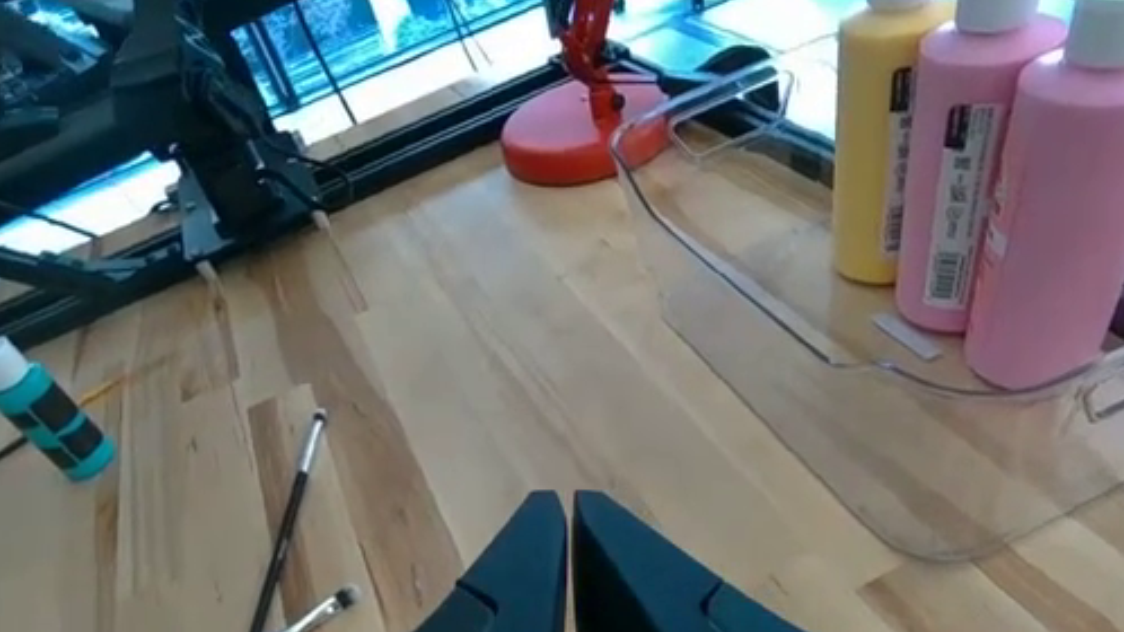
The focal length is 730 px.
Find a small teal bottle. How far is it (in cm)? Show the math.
Pixel: (28, 398)
Opposite edges: (19, 427), (59, 387)
Size in pixels = √((59 - 19)² + (427 - 387)²) = 57 px
Physical size ≈ 3.2 cm
Distance from the camera = focal length × physical size / size in pixels = 730 × 3.2 / 57 = 41.0 cm
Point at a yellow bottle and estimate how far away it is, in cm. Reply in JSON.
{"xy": [881, 32], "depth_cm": 31.4}
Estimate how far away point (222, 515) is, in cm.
41.0
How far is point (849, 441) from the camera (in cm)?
33.5
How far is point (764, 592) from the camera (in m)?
0.295
